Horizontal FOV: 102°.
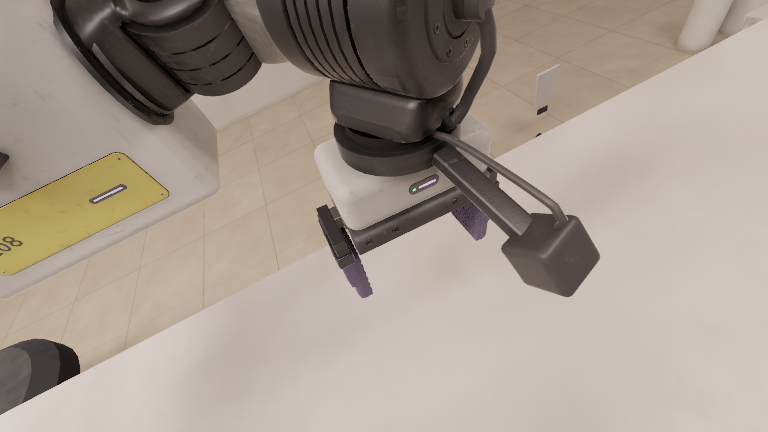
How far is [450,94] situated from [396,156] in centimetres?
3.7

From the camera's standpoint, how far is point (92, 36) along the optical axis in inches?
10.28

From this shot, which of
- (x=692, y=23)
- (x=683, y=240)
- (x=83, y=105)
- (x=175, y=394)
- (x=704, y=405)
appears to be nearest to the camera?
(x=83, y=105)

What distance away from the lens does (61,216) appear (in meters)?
0.34

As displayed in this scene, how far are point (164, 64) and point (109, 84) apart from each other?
0.06 m

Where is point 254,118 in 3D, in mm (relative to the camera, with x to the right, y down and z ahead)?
(-1203, -906, 2896)

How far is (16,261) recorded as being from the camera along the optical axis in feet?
1.16

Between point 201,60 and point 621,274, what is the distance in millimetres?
542

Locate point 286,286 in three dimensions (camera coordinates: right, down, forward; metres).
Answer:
(-0.168, 0.122, 0.539)

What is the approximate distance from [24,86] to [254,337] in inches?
15.46

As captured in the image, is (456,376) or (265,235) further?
(265,235)

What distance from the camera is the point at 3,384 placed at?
879 mm

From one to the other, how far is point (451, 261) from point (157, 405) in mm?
494

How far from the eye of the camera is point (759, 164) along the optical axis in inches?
17.45

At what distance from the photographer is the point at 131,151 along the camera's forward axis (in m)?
0.33

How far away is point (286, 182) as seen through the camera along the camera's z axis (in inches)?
84.85

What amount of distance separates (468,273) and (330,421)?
0.27m

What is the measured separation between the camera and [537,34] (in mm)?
2447

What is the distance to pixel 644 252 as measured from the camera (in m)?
0.41

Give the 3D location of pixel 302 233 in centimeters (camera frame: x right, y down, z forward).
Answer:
(-47.4, 10.2, 181.1)

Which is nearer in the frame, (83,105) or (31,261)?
(83,105)

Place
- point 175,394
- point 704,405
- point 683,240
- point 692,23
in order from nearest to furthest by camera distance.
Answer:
point 704,405
point 683,240
point 175,394
point 692,23

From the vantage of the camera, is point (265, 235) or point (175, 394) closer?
point (175, 394)
